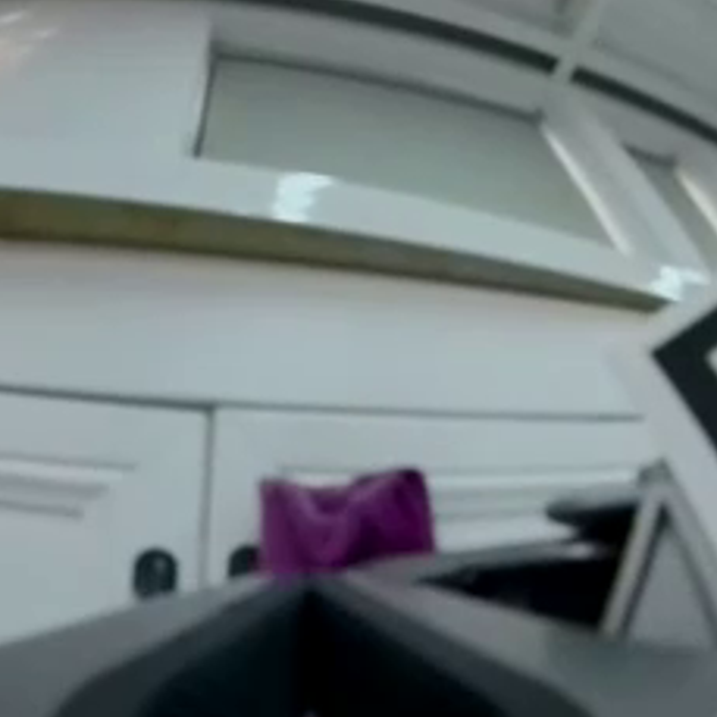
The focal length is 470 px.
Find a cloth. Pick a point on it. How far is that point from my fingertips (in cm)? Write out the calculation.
Where the fingertips would meet: at (334, 558), depth ≈ 11.0 cm
Cloth: at (349, 521), depth ≈ 14.8 cm
Ahead = object depth - fingertip depth = 14.8 - 11.0 = 3.8 cm
Right of the fingertips ≈ 0.7 cm
Down from the fingertips ≈ 0.5 cm
Straight-line distance = √(ahead² + right² + down²) = √(3.8² + 0.7² + 0.5²) = 3.9 cm
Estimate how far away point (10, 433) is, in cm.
18.4
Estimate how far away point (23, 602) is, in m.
0.152
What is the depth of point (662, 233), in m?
1.439
